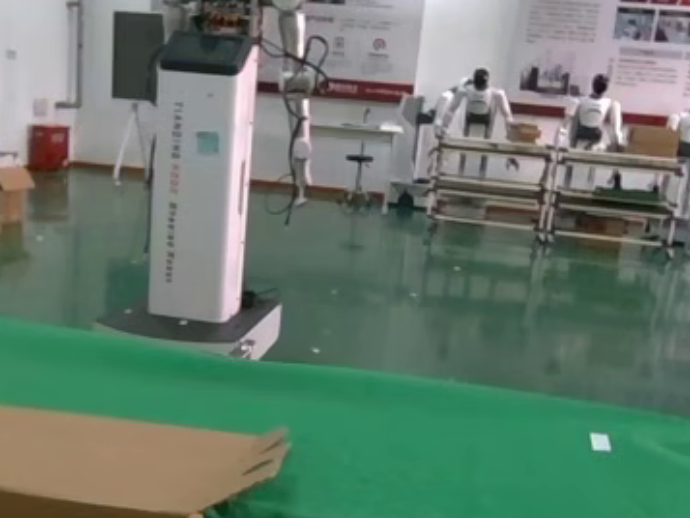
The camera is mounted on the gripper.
which farther point (x=254, y=451) vs point (x=453, y=370) ... point (x=453, y=370)
point (x=354, y=298) minus point (x=302, y=418) depth (metres) ... 3.3
which farther point (x=551, y=308) vs point (x=439, y=389) ... point (x=551, y=308)
point (x=439, y=389) → point (x=254, y=451) length (metres) ... 0.3
lens-to-point (x=596, y=298) distance (metres) ... 4.5
